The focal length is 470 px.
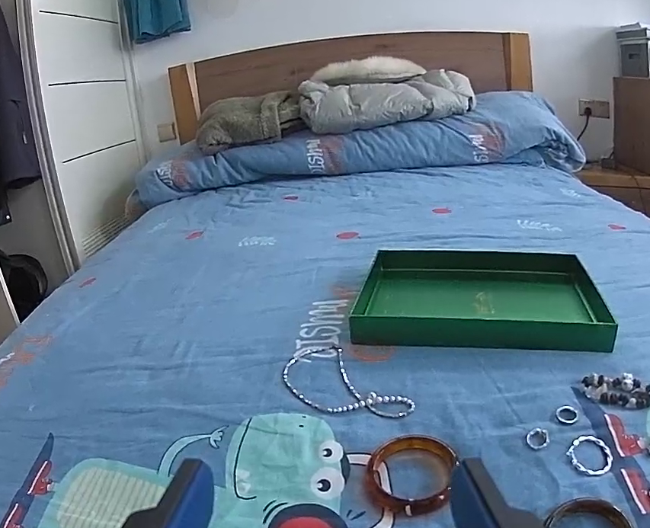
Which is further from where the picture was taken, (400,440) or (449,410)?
(449,410)

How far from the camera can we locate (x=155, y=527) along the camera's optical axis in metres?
0.08

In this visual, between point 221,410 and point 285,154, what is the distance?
120.1 cm

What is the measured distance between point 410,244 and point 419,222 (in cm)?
13.2

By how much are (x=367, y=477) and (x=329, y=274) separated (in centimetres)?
41.3

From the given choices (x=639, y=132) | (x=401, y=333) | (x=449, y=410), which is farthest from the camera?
(x=639, y=132)

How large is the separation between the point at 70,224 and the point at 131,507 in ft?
4.66

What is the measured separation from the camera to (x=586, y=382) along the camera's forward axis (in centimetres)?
38.7

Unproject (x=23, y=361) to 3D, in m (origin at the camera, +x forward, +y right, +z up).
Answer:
(0.618, -0.479, -0.134)

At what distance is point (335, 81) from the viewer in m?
1.61

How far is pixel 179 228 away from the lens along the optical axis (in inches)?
45.91

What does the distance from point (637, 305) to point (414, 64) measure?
4.751 ft

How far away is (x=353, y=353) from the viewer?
50.1 centimetres

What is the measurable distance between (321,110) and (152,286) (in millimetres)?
927

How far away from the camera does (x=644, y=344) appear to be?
0.44 meters

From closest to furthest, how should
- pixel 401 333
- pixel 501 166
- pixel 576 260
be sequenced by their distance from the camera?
pixel 401 333
pixel 576 260
pixel 501 166

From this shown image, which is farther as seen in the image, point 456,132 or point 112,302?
point 456,132

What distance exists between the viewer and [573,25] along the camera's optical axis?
1.75 metres

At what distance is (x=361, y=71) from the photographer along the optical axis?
159.7cm

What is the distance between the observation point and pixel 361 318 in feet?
1.65

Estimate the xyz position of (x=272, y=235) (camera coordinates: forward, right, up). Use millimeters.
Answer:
(962, -108, 59)

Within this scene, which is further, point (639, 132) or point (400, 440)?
point (639, 132)

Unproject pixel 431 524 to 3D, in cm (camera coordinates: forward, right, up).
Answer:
(29.0, 7.7, -18.3)
